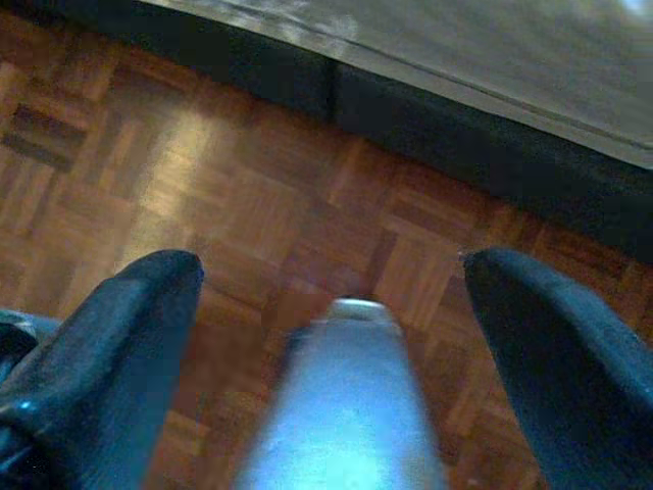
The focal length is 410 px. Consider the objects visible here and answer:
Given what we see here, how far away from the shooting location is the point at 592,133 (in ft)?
1.367

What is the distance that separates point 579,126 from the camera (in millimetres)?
413

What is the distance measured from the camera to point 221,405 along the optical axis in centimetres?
68.0

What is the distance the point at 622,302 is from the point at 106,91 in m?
0.905

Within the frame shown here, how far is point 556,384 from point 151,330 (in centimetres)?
7.1

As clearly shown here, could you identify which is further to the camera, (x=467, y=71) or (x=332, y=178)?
(x=332, y=178)

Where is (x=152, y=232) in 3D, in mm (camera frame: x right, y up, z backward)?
(-279, 10, -677)

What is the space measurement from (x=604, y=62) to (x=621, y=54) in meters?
0.014

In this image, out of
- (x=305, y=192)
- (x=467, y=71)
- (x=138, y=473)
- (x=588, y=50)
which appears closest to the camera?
(x=138, y=473)

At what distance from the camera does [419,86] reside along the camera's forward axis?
45.8cm

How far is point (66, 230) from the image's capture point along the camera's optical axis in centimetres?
67.4

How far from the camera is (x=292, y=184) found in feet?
2.179

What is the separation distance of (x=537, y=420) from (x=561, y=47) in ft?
1.160

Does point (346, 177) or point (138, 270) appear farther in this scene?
point (346, 177)

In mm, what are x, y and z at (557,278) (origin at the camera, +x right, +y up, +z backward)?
(44, -8, -77)

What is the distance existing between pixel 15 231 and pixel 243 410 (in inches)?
18.81

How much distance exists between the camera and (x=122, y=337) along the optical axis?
63 mm

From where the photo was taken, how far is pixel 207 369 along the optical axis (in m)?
0.677

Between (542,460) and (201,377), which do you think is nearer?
(542,460)

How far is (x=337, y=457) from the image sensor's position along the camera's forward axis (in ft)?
0.374

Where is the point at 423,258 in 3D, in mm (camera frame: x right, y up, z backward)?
(167, -34, -672)

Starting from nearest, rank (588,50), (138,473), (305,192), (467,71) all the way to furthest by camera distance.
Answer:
1. (138,473)
2. (588,50)
3. (467,71)
4. (305,192)

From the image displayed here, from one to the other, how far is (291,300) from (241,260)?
0.104 m
